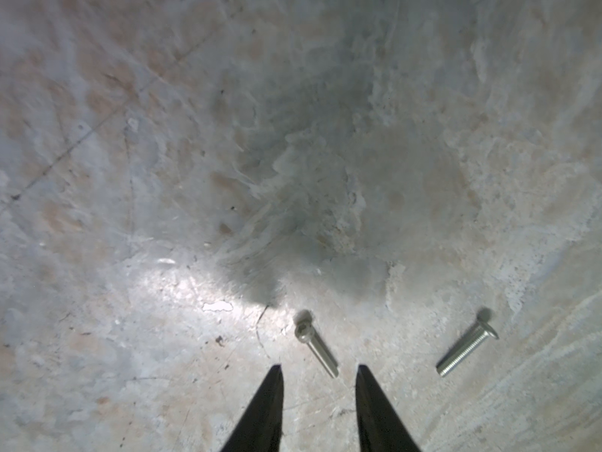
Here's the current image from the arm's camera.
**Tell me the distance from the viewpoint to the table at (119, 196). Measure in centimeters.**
About 9.8cm.

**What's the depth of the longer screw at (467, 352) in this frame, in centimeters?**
About 13.5cm.

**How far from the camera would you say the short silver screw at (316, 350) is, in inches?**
About 4.9in.

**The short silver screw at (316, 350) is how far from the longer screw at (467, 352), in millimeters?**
About 87mm.

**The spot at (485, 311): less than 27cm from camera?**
Yes.

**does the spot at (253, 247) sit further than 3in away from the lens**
Yes.

